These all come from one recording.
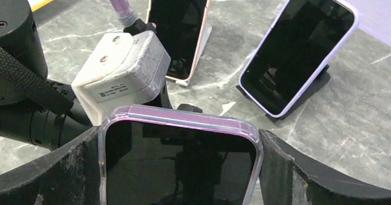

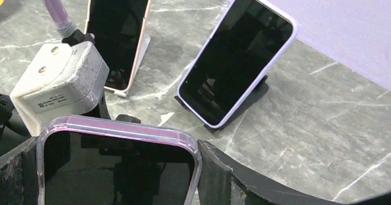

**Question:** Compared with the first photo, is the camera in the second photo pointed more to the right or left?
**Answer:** right

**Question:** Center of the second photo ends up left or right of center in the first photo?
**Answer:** right

